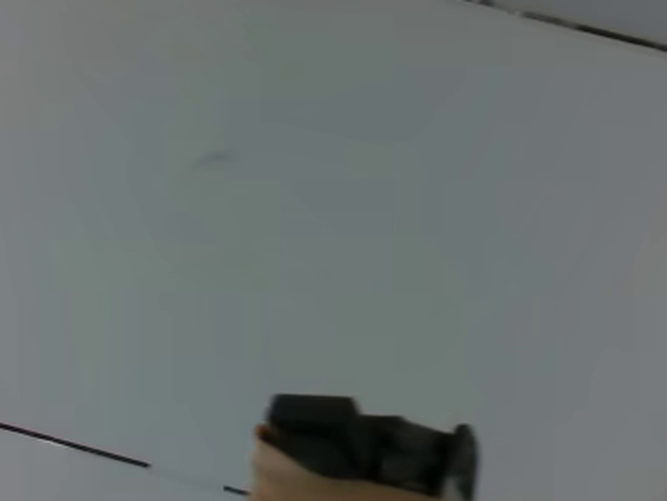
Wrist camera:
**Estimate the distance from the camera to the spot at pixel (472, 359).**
32.4 inches

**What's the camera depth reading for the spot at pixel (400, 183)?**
32.7 inches

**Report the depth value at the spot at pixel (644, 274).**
32.7 inches

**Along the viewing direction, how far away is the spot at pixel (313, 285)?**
32.5 inches

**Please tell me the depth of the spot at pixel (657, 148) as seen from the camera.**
32.9 inches

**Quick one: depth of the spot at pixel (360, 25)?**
32.9 inches

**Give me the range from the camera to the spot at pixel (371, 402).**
32.3 inches

